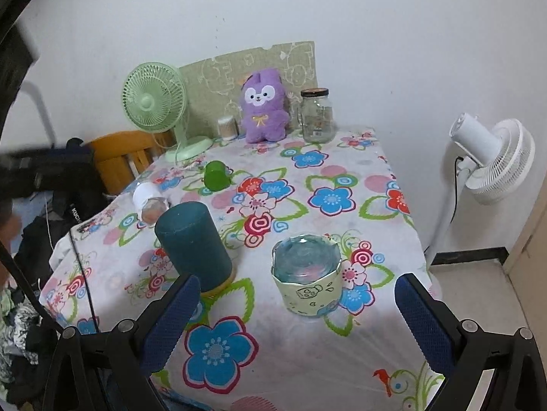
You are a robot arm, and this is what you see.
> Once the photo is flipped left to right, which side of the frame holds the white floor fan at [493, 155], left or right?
left
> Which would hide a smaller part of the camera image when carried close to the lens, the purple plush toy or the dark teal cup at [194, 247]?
the dark teal cup
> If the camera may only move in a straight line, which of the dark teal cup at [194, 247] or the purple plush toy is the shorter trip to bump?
the dark teal cup
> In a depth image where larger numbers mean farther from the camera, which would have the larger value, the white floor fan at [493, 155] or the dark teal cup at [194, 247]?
the white floor fan
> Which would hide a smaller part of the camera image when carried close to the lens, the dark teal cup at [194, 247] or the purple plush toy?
the dark teal cup
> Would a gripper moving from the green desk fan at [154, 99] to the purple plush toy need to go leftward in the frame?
no
